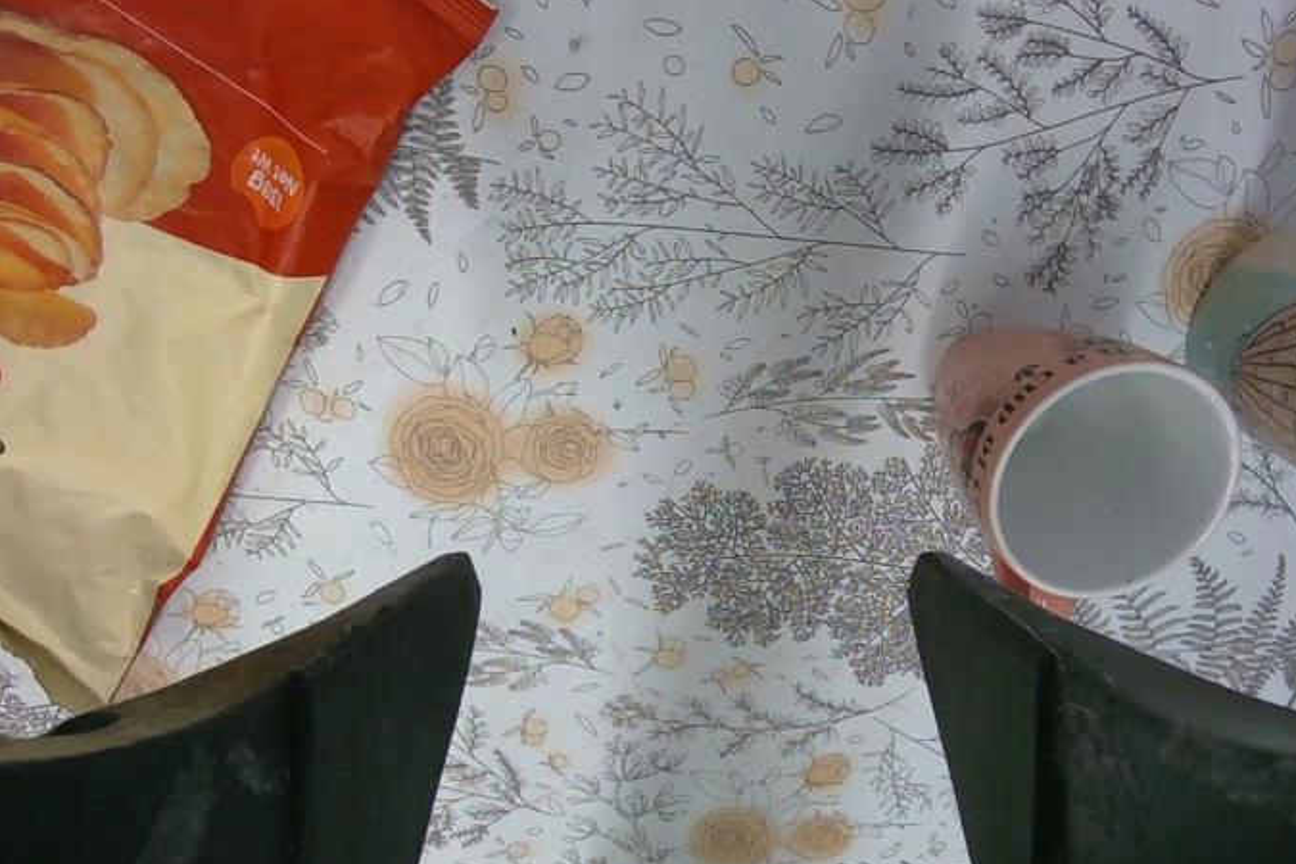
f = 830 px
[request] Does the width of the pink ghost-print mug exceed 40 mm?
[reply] Yes.
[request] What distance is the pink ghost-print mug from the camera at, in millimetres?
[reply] 271 mm, roughly.
